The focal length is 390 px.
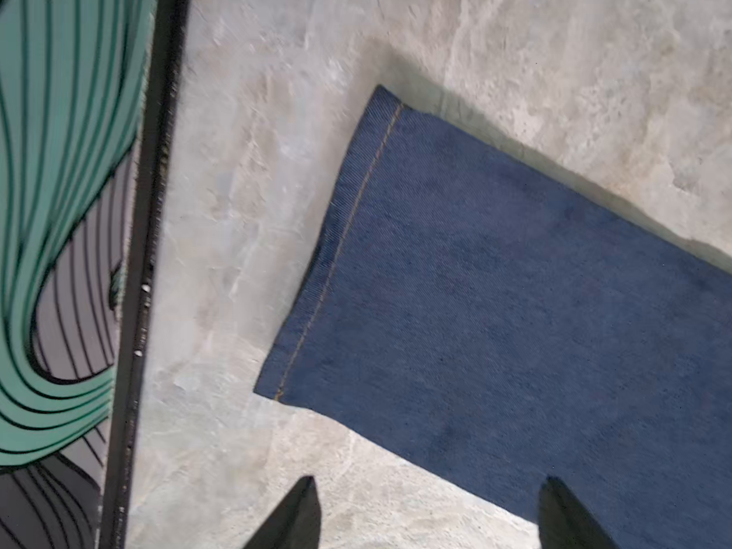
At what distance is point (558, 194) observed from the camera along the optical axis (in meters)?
0.178

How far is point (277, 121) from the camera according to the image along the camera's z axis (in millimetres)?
206

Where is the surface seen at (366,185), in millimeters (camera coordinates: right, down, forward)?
(2, -41, 195)

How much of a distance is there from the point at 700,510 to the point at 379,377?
20.5 cm

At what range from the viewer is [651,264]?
0.581 feet

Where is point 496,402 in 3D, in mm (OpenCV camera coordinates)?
(77, 69, 219)

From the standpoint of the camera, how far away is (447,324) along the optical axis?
0.697ft

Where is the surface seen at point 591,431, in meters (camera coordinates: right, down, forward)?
(0.130, 0.085, 0.209)

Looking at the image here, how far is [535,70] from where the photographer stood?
0.169 m

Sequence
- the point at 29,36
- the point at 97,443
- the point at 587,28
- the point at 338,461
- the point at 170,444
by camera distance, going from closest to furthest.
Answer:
the point at 587,28, the point at 29,36, the point at 338,461, the point at 170,444, the point at 97,443

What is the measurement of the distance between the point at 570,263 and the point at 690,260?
0.058 meters

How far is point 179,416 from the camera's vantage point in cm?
27.4

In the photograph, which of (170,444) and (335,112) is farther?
(170,444)

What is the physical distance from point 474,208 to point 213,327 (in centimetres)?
16.5

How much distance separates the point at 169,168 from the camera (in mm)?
228

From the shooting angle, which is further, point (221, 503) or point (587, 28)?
point (221, 503)

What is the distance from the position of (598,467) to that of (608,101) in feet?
0.624

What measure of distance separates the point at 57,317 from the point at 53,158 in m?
0.090

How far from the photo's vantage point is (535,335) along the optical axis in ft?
0.663

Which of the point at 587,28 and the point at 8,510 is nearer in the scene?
the point at 587,28

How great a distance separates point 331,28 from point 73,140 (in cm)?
15.0

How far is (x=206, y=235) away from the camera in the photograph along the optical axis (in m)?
0.234

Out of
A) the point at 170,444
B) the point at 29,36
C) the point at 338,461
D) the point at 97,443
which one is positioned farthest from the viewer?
the point at 97,443
